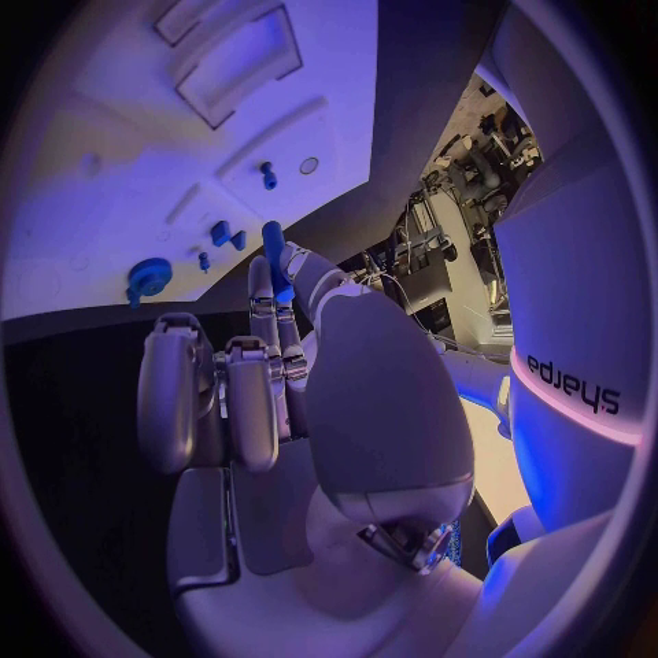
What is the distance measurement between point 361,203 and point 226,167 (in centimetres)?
27.1

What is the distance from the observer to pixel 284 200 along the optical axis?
0.703 feet

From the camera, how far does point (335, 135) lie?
151 mm

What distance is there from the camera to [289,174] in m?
0.174

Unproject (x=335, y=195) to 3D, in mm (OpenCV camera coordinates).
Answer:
(18, -168, 262)

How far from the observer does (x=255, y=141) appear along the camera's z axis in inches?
4.73

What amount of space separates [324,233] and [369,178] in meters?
0.153

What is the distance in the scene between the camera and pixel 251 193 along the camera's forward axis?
0.566 ft

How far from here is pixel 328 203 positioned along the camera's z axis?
282 mm

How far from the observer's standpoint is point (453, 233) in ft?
7.865

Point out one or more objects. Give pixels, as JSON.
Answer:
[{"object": "small blue peg", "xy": [274, 262]}]

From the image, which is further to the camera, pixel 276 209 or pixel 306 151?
pixel 276 209

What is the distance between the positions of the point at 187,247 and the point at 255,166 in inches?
5.03

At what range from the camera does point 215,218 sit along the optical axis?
17.4 centimetres

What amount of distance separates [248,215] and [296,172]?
7.5 cm

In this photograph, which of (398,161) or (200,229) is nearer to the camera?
(200,229)

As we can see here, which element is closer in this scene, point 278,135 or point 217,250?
point 278,135

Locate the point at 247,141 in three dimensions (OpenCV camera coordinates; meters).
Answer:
(-0.064, -0.126, 0.118)
